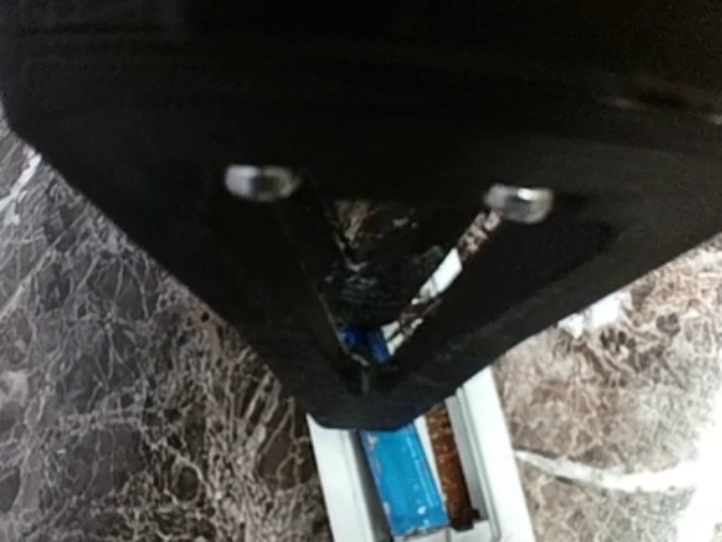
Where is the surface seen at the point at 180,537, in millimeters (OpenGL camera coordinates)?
(-41, -61, -127)

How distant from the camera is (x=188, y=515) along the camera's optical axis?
129 mm

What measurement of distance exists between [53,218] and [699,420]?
0.566 feet

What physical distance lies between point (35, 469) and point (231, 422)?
56 mm

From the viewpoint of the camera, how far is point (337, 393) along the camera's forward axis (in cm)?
8.8

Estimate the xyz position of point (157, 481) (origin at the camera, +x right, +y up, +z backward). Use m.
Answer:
(-0.047, -0.049, -0.132)

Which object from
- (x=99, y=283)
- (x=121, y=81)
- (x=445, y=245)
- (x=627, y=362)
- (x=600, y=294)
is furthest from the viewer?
(x=99, y=283)

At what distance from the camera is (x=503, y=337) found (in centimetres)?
7.1

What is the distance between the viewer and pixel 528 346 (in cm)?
13.1

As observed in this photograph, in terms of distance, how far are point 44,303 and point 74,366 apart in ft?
0.069

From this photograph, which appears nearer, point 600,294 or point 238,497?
point 600,294

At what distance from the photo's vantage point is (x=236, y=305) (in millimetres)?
66

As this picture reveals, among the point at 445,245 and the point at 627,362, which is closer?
the point at 445,245

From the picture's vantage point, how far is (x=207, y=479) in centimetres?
13.1

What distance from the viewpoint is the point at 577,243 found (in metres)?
0.054

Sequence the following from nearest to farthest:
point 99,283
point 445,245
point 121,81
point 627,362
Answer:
point 121,81 < point 445,245 < point 627,362 < point 99,283

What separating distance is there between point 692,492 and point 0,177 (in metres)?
0.205

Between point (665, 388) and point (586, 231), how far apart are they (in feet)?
0.294

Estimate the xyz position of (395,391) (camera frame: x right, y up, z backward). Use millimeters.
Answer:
(5, -17, -88)

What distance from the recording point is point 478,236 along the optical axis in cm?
13.6

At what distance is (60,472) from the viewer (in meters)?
0.135

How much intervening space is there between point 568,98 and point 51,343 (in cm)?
14.9

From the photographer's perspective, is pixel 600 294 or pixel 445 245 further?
pixel 445 245
